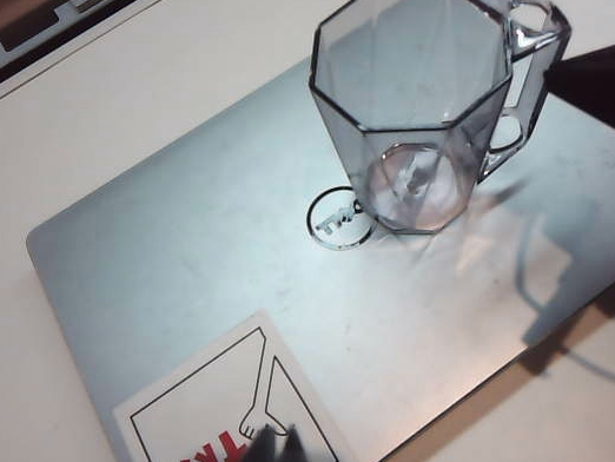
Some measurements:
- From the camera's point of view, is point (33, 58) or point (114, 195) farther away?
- point (33, 58)
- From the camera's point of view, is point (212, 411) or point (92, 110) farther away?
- point (92, 110)
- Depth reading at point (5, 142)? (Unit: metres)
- 0.405 m
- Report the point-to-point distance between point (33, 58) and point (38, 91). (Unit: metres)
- 0.040 m
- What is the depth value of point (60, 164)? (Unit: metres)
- 0.385 m
